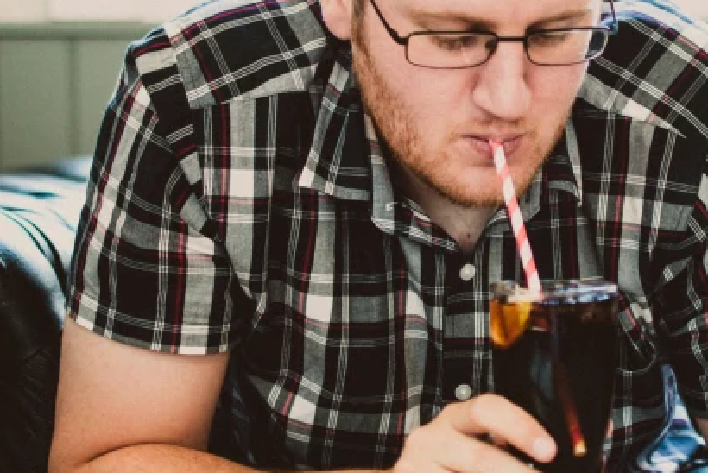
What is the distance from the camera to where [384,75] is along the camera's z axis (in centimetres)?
126

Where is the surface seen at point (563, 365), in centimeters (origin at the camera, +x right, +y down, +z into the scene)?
(14, 8, 90)

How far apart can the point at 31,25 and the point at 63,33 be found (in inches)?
2.3

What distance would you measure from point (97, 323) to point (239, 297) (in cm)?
14

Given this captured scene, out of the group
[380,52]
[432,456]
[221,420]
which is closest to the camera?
[432,456]

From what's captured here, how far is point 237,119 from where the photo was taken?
133 centimetres

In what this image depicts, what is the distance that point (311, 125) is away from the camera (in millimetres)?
1363

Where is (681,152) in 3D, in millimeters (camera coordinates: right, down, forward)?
(319, -81, 1315)

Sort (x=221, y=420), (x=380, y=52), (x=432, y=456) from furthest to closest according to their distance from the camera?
1. (x=221, y=420)
2. (x=380, y=52)
3. (x=432, y=456)

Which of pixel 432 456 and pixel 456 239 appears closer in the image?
pixel 432 456

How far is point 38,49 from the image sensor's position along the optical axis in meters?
2.63

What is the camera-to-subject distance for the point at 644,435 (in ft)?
4.78

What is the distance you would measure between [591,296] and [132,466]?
51cm

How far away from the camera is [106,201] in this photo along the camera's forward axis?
1.33m

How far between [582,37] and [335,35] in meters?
0.28

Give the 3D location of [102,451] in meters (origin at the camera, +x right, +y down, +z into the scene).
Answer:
(-0.23, 0.19, 1.27)

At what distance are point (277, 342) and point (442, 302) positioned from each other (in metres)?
0.17

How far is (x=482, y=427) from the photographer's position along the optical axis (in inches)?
36.1

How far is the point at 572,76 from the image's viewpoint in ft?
3.95

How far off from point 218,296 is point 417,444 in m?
0.37

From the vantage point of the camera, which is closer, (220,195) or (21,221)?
(220,195)

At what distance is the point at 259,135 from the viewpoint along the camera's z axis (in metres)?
1.33
